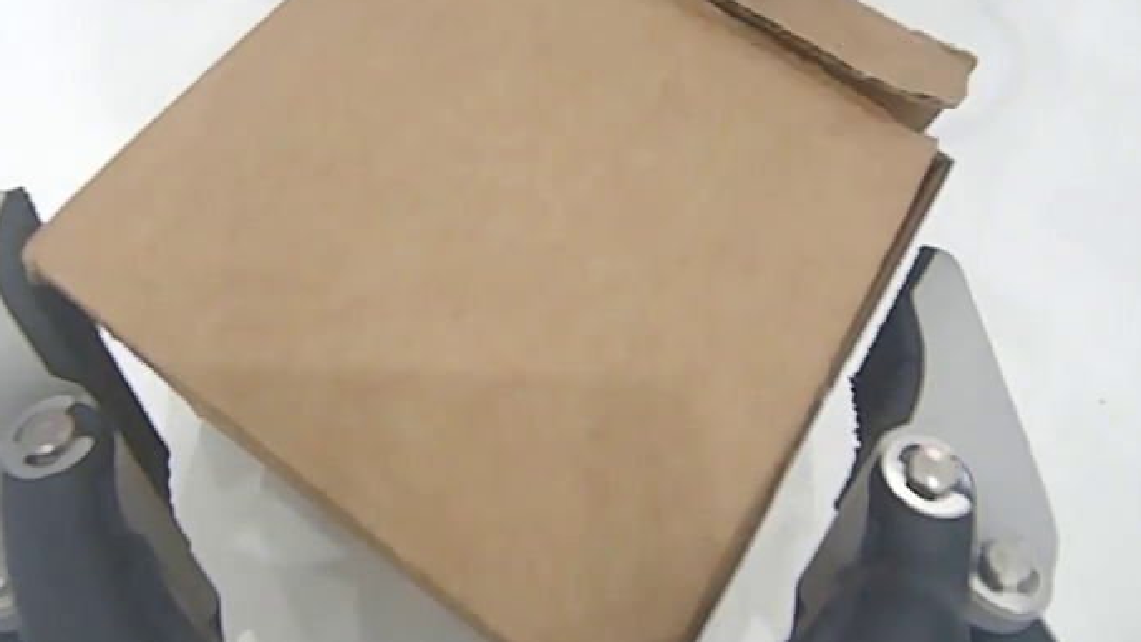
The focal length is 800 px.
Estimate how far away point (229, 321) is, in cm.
8.8
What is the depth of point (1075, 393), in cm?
17.4
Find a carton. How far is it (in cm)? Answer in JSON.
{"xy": [490, 259], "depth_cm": 9.3}
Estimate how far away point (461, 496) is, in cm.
8.3
